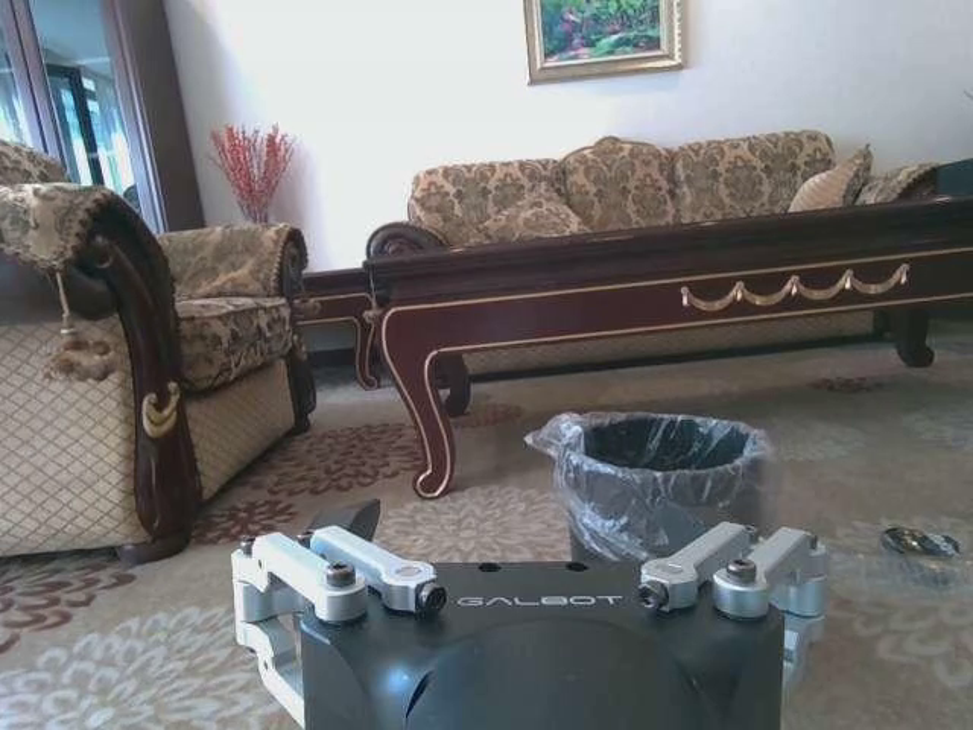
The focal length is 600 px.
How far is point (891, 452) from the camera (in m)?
1.243
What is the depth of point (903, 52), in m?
3.040
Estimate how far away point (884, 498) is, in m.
1.044
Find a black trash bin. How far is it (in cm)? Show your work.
Location: (643, 479)
Edge pixels: (555, 486), (777, 486)
Span in the image = 777 − 555 = 222 px
True span ≈ 22.4 cm
Distance from the camera = focal length × true span / span in the image = 600 × 22.4 / 222 = 60.5 cm
